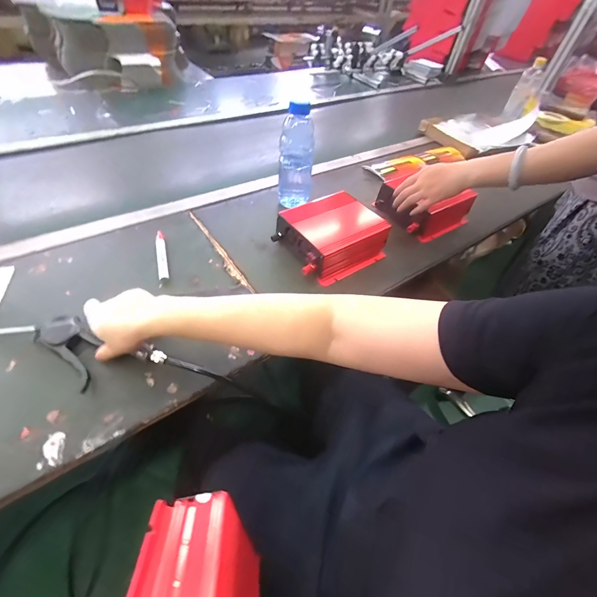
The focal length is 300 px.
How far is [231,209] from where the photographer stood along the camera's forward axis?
0.650m

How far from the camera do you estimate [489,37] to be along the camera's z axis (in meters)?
1.294

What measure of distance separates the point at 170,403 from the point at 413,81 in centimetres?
157.4

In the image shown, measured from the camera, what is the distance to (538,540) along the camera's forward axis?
0.172 metres

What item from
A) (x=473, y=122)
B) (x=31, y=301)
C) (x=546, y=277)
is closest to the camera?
(x=31, y=301)

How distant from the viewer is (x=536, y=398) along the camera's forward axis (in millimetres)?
194

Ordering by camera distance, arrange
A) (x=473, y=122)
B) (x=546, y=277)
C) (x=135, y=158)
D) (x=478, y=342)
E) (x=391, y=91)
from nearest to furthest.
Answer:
(x=478, y=342) → (x=546, y=277) → (x=135, y=158) → (x=473, y=122) → (x=391, y=91)

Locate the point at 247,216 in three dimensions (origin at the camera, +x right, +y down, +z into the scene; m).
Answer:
(-0.109, -0.175, 0.638)

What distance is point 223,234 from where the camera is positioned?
0.594 metres

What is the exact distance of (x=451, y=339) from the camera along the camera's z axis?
9.56 inches

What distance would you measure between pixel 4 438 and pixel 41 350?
0.107m

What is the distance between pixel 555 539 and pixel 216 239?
0.580 meters

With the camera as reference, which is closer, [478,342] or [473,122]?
[478,342]

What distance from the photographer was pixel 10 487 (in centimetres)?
31.1

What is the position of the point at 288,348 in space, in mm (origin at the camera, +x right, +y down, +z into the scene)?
(-12, 57, 341)

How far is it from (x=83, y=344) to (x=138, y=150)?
0.672m

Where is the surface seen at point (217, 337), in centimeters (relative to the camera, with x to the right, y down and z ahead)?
(-9.3, 4.4, 34.4)

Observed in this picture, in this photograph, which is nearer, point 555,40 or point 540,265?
point 540,265

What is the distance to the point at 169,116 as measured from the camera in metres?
0.995

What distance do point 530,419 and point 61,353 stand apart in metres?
0.506

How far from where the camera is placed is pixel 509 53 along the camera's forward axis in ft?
5.218

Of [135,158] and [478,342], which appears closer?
[478,342]

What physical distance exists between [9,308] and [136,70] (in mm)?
983
